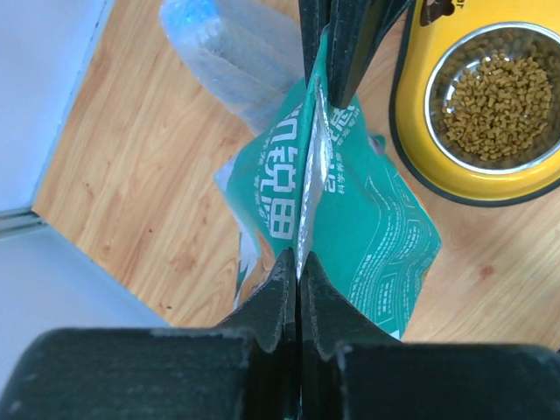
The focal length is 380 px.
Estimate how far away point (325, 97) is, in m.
0.129
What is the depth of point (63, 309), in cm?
54.0
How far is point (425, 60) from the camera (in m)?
0.370
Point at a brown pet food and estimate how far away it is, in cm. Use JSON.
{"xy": [495, 113], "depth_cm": 38.2}
